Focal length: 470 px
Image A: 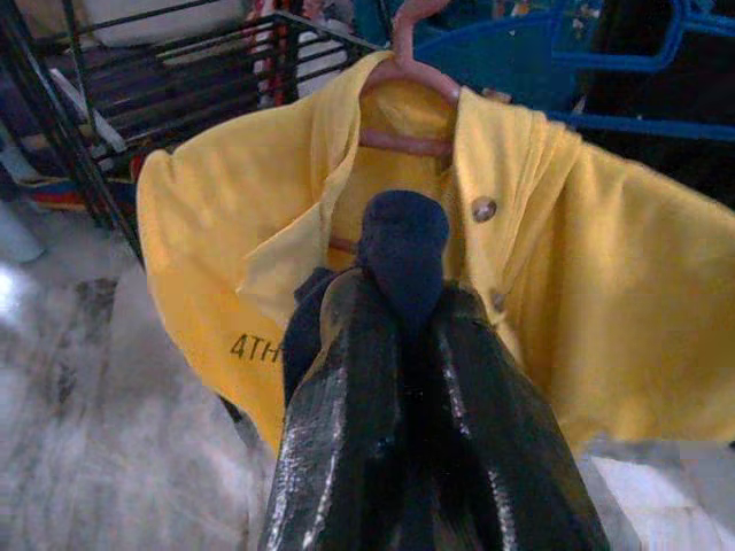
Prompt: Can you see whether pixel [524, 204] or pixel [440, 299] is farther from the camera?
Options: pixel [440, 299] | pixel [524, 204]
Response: pixel [524, 204]

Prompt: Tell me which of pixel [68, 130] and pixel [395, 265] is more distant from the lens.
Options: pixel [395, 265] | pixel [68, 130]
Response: pixel [68, 130]

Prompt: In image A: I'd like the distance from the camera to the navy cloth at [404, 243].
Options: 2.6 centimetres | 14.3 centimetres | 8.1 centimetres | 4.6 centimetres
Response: 8.1 centimetres

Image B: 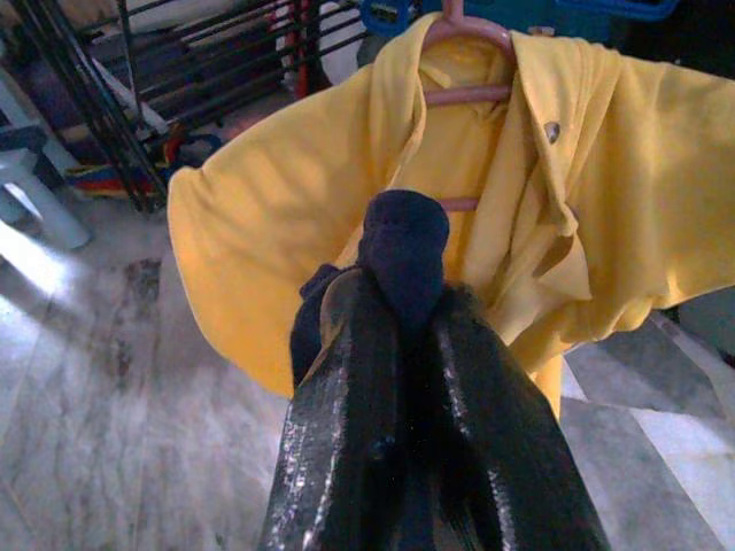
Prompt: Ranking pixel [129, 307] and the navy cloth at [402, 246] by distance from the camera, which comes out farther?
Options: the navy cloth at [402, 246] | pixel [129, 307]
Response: pixel [129, 307]

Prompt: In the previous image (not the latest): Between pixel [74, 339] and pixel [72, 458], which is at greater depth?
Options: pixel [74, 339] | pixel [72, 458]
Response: pixel [74, 339]

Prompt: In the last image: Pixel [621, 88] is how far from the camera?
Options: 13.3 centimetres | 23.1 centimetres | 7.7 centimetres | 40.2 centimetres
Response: 23.1 centimetres

